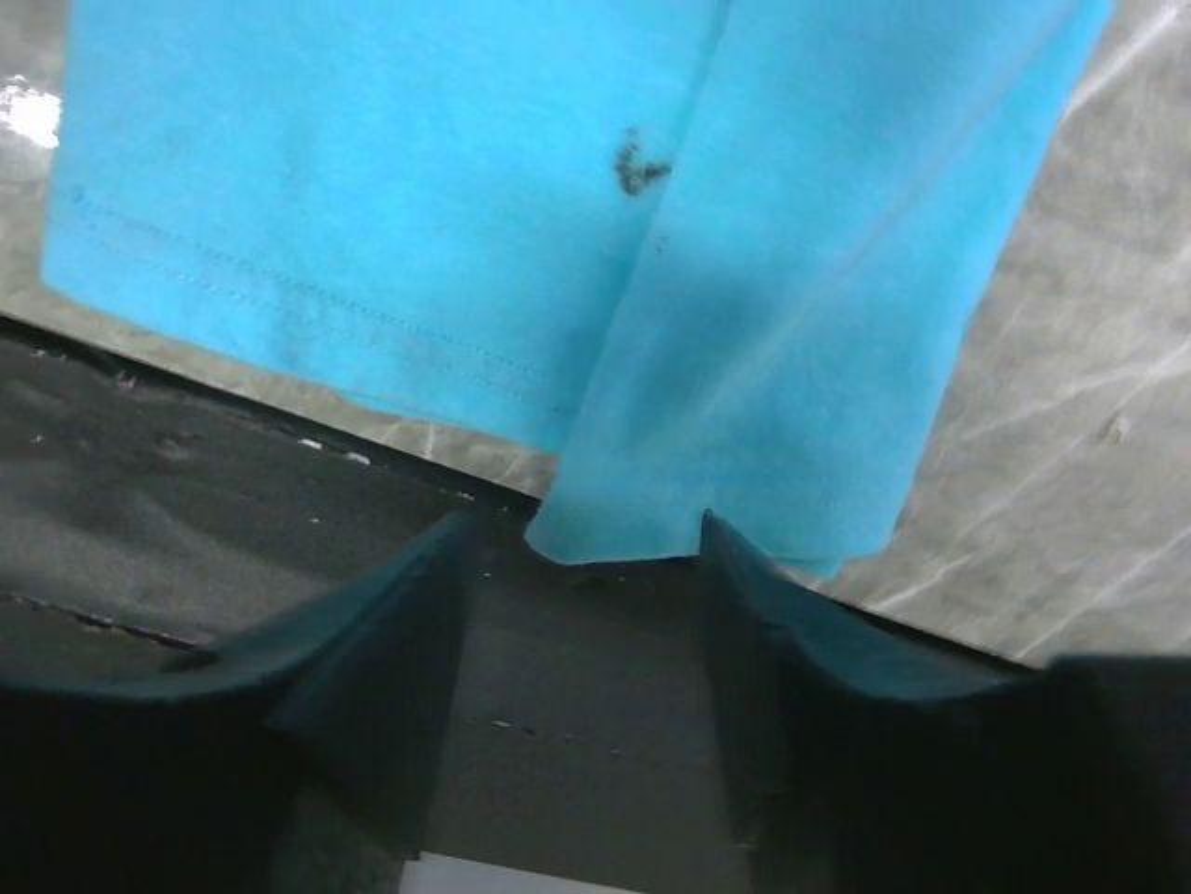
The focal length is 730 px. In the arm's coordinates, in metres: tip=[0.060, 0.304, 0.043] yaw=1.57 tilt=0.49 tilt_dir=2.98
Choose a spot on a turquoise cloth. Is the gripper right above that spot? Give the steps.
Turquoise cloth: pixel (672, 243)
Going straight down, the gripper lands at: (580, 494)
Offset right in the picture ≈ 0.021 m
Offset up in the picture ≈ 0.054 m
Picture right, in the arm's axes = (cos(yaw), sin(yaw)) = (cos(1.57), sin(1.57)) = (0.001, 1.000)
Picture up, in the arm's axes = (-sin(yaw), cos(yaw)) = (-1.000, 0.001)
Move = offset right × picture right + offset up × picture up = 0.021 × (0.001, 1.000) + 0.054 × (-1.000, 0.001) = (-0.054, 0.021) m
Goal = tip + move = (0.060, 0.304) + (-0.054, 0.021) = (0.006, 0.325) m
Length of the move = √((-0.054)² + 0.021²) = 0.058 m
Lined up (within 0.02 m)? 0.058 ≥ 0.02, so no
